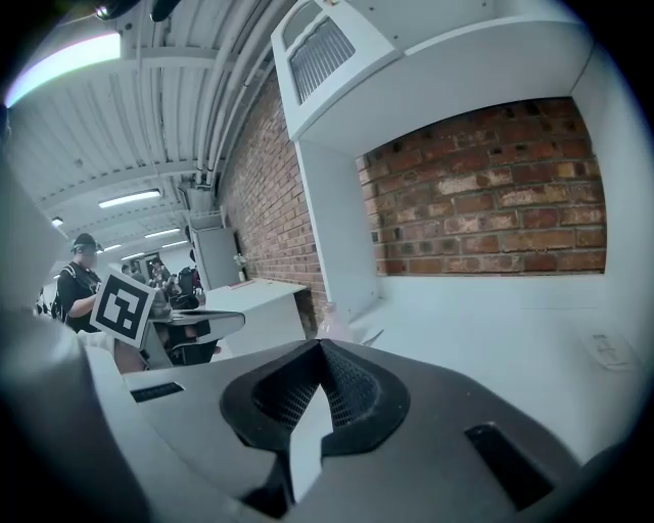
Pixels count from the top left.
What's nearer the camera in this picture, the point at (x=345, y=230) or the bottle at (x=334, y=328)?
It's the bottle at (x=334, y=328).
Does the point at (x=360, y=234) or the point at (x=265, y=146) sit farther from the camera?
The point at (x=265, y=146) sits farther back.
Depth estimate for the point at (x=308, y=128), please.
Estimated at 29.2 cm.
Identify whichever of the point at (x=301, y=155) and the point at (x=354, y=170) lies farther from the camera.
The point at (x=354, y=170) is farther.
